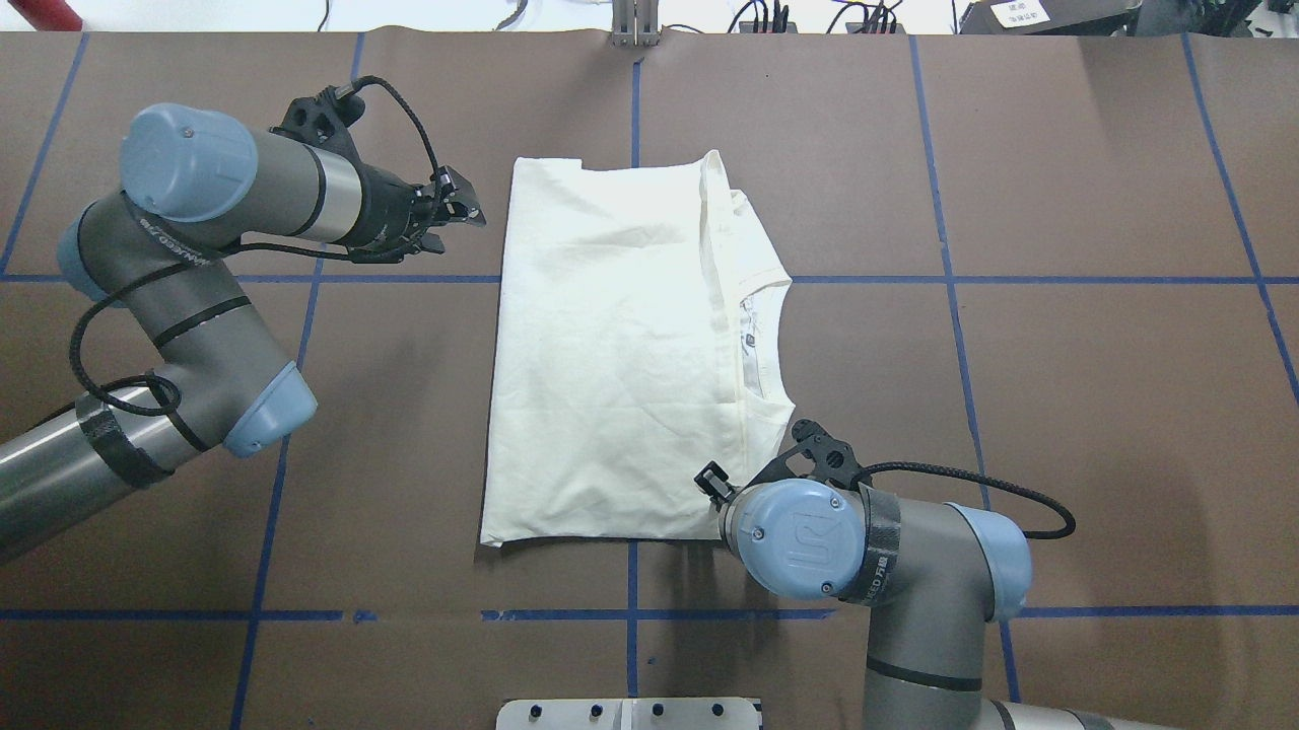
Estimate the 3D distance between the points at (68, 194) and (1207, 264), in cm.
148.4
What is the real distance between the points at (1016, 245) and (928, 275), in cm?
13.3
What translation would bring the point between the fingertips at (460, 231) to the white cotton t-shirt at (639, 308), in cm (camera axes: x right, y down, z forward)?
19.3, 7.6, 10.3
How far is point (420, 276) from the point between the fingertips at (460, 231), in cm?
15.4
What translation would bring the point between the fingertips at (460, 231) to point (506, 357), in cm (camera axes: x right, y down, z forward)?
3.6, 13.6, 7.1
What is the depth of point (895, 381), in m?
0.854
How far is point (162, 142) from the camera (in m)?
0.456
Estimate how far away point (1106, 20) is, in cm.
110.3
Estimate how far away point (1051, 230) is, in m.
0.933
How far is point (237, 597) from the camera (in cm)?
75.9
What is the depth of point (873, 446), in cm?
82.3
